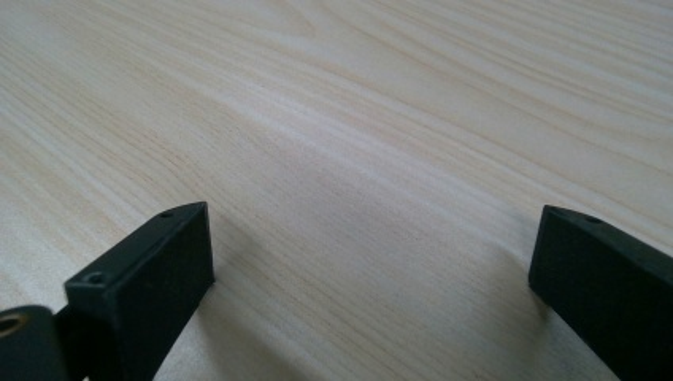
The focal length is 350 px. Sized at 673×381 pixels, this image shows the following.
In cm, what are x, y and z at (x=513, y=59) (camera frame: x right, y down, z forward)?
(7.2, -5.3, 13.9)

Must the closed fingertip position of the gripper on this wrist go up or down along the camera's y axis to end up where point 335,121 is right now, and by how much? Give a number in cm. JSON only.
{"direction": "up", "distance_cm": 3.1}

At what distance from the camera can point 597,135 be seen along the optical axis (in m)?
0.121

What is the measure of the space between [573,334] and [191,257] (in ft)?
0.320

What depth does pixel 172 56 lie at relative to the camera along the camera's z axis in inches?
5.49

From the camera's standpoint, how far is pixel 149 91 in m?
0.131

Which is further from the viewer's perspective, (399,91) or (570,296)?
(399,91)

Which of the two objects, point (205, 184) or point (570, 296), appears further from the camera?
point (205, 184)

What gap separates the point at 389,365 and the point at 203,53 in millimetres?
132

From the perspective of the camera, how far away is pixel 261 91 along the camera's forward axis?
0.131 metres

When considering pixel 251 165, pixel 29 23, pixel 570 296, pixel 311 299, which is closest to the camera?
pixel 570 296

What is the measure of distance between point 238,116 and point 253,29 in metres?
0.048

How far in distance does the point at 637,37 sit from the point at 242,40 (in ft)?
0.546

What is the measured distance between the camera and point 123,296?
5.3cm

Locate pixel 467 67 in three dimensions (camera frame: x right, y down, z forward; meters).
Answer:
(0.052, -0.049, 0.137)

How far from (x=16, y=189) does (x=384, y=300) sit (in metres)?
0.121

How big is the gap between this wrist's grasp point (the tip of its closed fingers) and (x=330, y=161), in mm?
20

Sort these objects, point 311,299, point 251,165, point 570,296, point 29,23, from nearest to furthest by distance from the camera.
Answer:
point 570,296 < point 311,299 < point 251,165 < point 29,23

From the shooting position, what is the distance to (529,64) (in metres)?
0.138

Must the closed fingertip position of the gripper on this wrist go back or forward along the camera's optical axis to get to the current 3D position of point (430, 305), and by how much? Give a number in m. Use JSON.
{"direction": "back", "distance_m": 0.019}

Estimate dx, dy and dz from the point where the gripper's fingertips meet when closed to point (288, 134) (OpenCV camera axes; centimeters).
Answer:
(-2.6, -2.6, 0.9)

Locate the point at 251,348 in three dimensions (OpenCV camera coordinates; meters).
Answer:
(-0.022, 0.041, 0.089)

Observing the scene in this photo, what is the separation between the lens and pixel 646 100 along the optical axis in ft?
0.421

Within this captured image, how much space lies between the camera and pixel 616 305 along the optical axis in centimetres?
6.4

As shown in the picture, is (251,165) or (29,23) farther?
(29,23)

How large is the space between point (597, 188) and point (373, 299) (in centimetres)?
8.2

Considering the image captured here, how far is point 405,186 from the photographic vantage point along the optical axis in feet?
0.365
